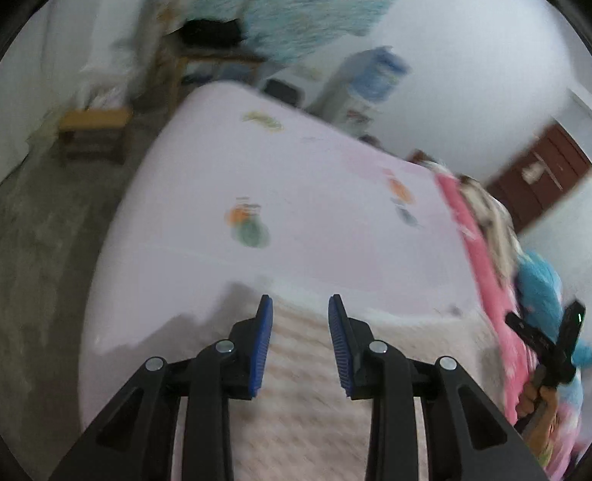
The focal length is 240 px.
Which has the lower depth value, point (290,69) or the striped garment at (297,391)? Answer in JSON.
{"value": "striped garment at (297,391)"}
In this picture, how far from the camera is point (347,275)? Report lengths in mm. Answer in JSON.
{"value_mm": 243}
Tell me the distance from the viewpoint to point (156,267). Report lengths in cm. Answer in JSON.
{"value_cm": 15.4}
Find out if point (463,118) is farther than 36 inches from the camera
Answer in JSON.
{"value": true}
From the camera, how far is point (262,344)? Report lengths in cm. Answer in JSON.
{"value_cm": 8.4}
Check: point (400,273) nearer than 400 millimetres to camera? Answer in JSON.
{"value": true}
